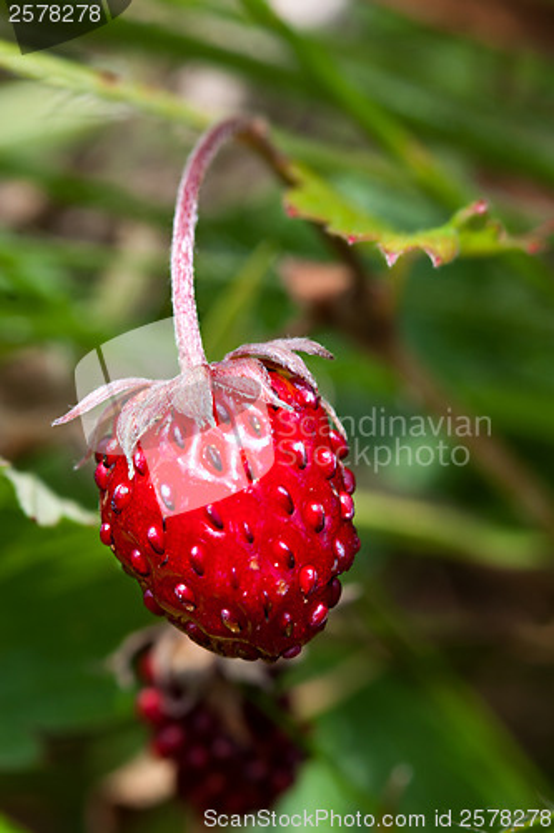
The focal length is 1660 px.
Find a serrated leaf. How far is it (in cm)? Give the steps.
Position in the image: (395, 242)
Edge pixels: (285, 202), (538, 249)
Apparent span = √((538 - 285)² + (249 - 202)²) = 257 px
Actual span ≈ 1.4 cm
Depth = focal length · actual span / apparent span = 1660 · 1.4 / 257 = 9.0 cm
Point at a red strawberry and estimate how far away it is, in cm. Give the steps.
Position in the image: (227, 480)
Edge pixels: (202, 140), (257, 655)
Apparent span = √((257 - 202)² + (655 - 140)²) = 518 px
Actual span ≈ 2.4 cm
Depth = focal length · actual span / apparent span = 1660 · 2.4 / 518 = 7.7 cm
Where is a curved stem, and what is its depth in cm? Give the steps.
Position in the image: (188, 237)
Edge pixels: (182, 367), (218, 124)
Apparent span = √((218 - 182)² + (367 - 124)²) = 246 px
Actual span ≈ 1.2 cm
Depth = focal length · actual span / apparent span = 1660 · 1.2 / 246 = 8.1 cm
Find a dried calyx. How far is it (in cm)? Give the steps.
Position in the image: (187, 335)
Edge pixels: (130, 475), (237, 119)
Apparent span = √((237 - 130)² + (475 - 119)²) = 372 px
Actual span ≈ 1.7 cm
Depth = focal length · actual span / apparent span = 1660 · 1.7 / 372 = 7.6 cm
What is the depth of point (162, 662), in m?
0.101
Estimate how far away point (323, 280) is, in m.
0.114
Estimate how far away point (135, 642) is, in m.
0.105
